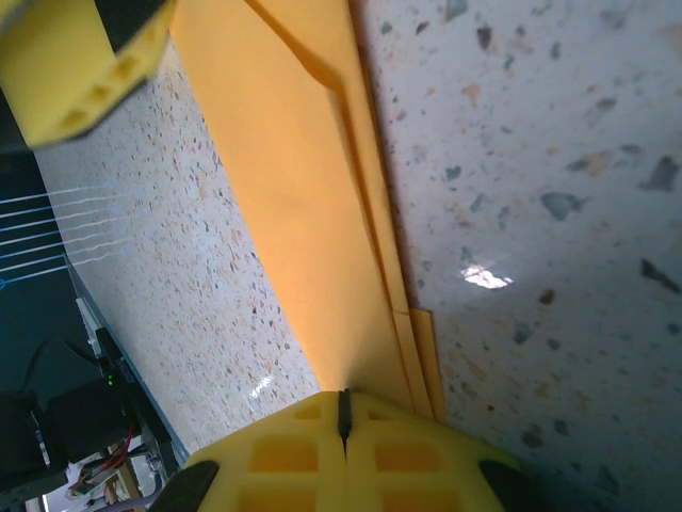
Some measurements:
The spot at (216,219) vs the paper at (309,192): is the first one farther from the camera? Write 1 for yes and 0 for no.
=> 1
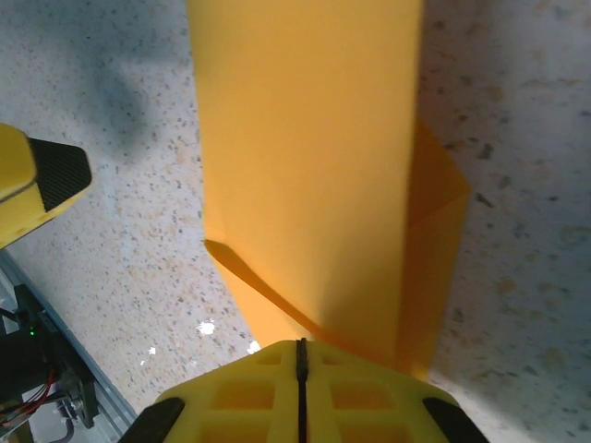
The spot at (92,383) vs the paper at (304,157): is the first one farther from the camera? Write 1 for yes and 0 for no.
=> 1
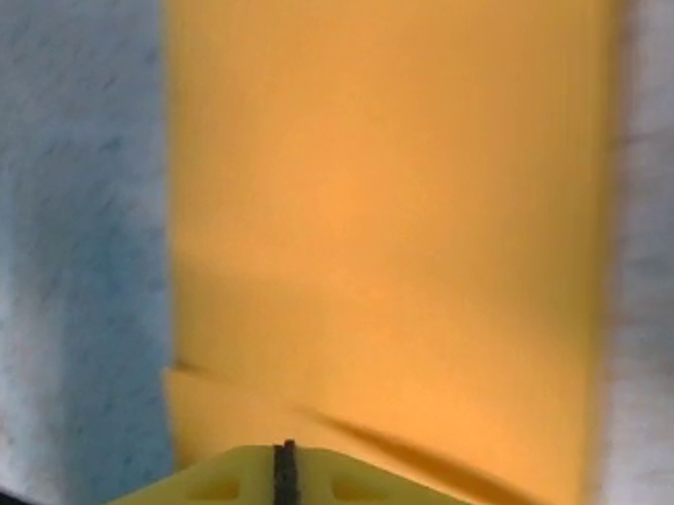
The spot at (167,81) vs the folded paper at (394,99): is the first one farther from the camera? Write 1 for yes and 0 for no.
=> 1
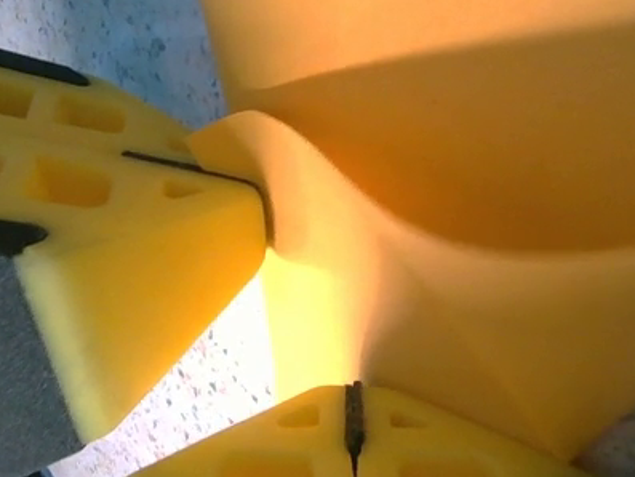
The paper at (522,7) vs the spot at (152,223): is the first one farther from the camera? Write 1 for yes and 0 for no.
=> 0
